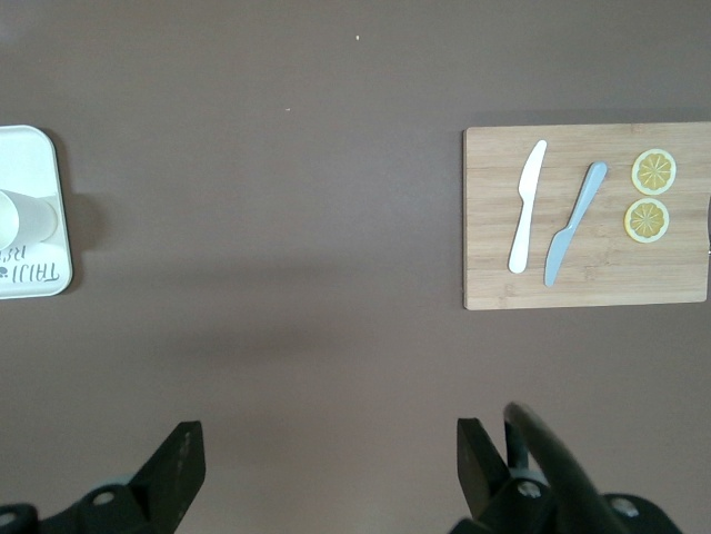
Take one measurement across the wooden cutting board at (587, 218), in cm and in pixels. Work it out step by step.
Physical size ≈ 23.7 cm
Endpoints: (585, 124), (590, 305)
Size in pixels = √((590 - 585)² + (305 - 124)²) = 181 px
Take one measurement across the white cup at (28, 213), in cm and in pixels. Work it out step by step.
Physical size ≈ 5.8 cm
Endpoints: (28, 196), (28, 244)
Size in pixels = 244 - 196 = 48 px
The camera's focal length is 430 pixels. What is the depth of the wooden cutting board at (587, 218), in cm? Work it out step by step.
Distance = focal length × physical size / size in pixels = 430 × 23.7 / 181 = 56.3 cm
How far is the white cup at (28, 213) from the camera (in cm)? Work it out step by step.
Distance = focal length × physical size / size in pixels = 430 × 5.8 / 48 = 52.0 cm
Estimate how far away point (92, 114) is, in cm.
55.2
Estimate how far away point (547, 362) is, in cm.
59.7
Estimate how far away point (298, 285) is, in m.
0.580
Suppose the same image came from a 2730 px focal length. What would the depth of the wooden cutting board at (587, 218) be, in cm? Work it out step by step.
Distance = focal length × physical size / size in pixels = 2730 × 23.7 / 181 = 357.5 cm
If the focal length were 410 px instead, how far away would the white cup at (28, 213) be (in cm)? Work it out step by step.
Distance = focal length × physical size / size in pixels = 410 × 5.8 / 48 = 49.5 cm
